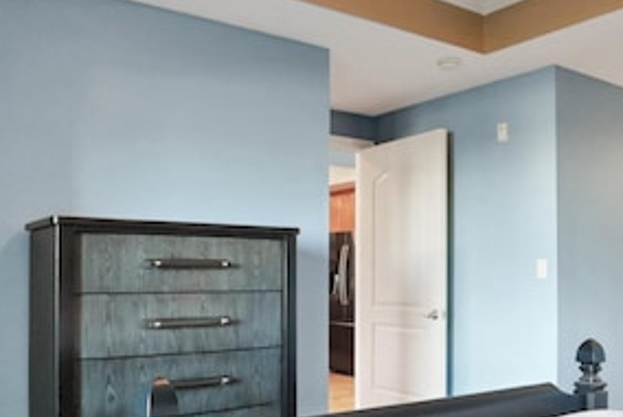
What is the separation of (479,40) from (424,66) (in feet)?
1.17

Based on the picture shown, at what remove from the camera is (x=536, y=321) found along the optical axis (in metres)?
3.74

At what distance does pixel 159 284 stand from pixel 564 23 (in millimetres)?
2214

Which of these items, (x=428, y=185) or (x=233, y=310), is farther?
(x=428, y=185)

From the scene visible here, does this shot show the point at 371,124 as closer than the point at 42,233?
No

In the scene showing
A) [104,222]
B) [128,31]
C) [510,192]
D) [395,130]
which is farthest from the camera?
[395,130]

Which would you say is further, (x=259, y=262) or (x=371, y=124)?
(x=371, y=124)

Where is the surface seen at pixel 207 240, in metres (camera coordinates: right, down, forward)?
(-0.39, 0.13, 2.64)

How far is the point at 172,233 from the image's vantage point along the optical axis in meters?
2.56

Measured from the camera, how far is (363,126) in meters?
5.12

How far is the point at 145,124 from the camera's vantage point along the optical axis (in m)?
3.06

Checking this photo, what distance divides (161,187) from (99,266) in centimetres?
72

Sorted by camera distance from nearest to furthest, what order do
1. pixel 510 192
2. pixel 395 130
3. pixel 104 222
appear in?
pixel 104 222 < pixel 510 192 < pixel 395 130

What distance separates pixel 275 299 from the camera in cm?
276

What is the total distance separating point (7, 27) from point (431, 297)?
108 inches

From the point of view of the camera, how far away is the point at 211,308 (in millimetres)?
2610

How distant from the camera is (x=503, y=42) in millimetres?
3605

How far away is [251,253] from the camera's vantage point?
8.96ft

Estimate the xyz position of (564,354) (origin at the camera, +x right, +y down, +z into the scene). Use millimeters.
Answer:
(1408, 811, 3666)

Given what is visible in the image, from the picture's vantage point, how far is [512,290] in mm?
3898

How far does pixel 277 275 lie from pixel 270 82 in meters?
1.10

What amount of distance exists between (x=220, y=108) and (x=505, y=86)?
179 centimetres

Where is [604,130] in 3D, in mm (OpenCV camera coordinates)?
(1747, -455, 4068)
